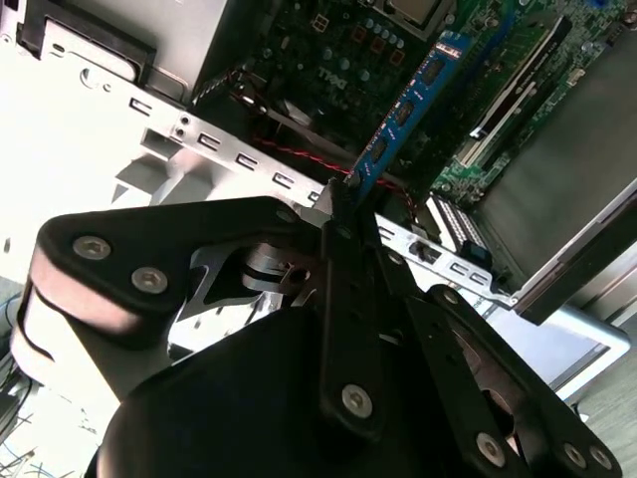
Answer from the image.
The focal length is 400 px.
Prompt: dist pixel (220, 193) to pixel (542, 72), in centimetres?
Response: Around 31.2 centimetres, point to point.

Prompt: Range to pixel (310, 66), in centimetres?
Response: About 33.1 centimetres.

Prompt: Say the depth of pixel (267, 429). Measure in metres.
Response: Its depth is about 0.063 metres.

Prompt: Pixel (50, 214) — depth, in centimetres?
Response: I'd say 43.4 centimetres.

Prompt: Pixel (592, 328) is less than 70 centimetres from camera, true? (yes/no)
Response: yes

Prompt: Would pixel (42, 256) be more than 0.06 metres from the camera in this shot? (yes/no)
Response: yes

